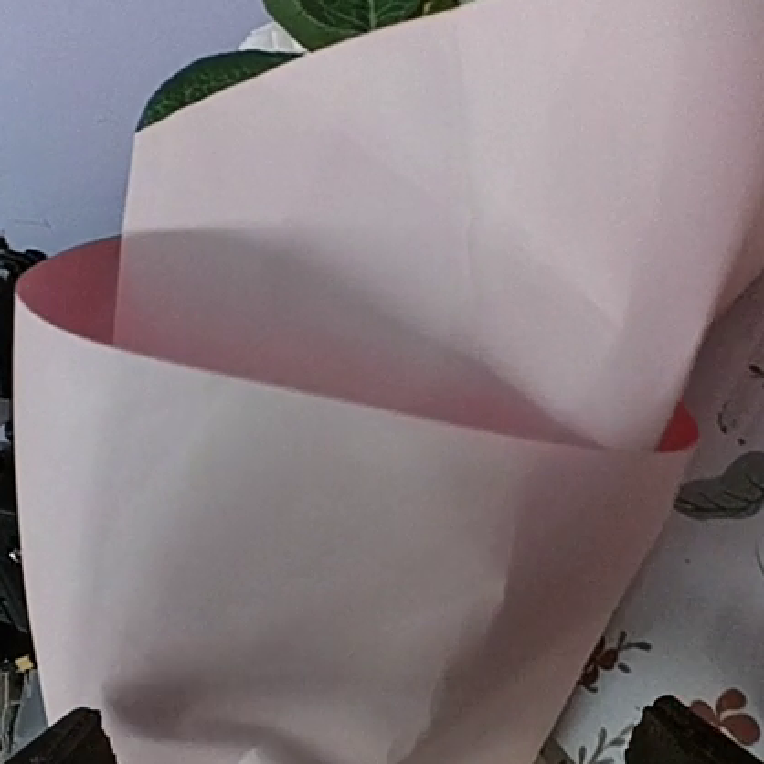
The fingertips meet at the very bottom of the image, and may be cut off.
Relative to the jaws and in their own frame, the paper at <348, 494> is 0.003 m left, 0.047 m up and 0.004 m forward.
